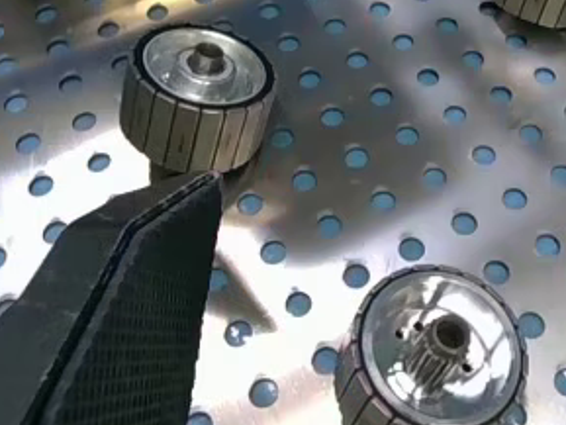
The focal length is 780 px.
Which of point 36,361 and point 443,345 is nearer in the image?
point 36,361

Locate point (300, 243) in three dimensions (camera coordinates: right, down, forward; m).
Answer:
(0.005, 0.007, 0.192)

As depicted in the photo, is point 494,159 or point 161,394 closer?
point 161,394

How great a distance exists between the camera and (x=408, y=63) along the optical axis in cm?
21.8

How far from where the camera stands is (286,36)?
0.226 m

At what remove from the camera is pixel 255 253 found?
0.192 metres

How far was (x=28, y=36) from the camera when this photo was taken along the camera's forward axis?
23.1cm

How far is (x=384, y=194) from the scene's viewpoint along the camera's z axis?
0.650ft

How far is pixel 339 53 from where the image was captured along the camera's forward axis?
0.221 metres

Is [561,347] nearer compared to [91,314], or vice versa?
[91,314]

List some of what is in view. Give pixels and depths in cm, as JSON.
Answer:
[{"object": "rollers", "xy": [431, 369], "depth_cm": 14.8}]

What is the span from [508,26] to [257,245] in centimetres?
10.1

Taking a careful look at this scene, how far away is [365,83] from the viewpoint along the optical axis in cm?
21.5

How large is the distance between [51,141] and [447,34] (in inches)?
4.48

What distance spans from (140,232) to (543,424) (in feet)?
0.392

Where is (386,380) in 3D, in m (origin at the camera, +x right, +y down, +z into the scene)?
(0.020, 0.031, 0.148)

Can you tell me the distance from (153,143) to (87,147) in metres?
0.028

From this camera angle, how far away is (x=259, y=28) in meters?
0.228
